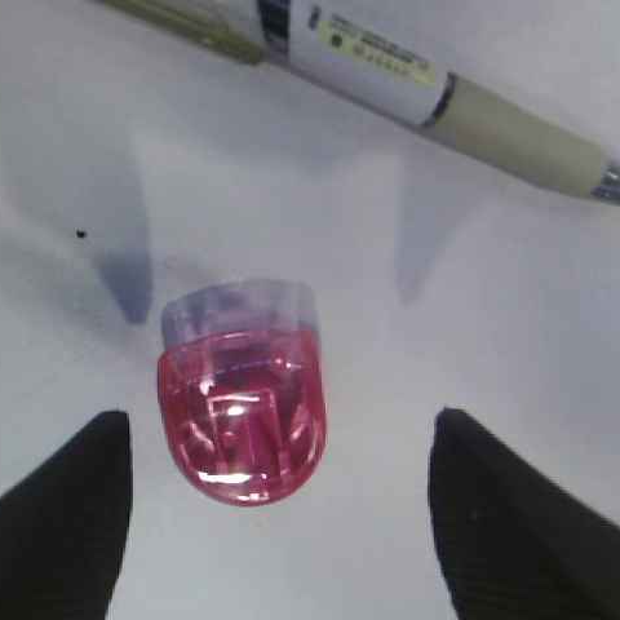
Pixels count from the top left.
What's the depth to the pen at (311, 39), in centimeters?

11.8

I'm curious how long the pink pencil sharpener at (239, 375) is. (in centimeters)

5.1

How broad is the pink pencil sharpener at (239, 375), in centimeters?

3.6

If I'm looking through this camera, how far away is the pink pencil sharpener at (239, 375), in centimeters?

13.9

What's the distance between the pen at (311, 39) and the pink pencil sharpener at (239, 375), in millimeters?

70

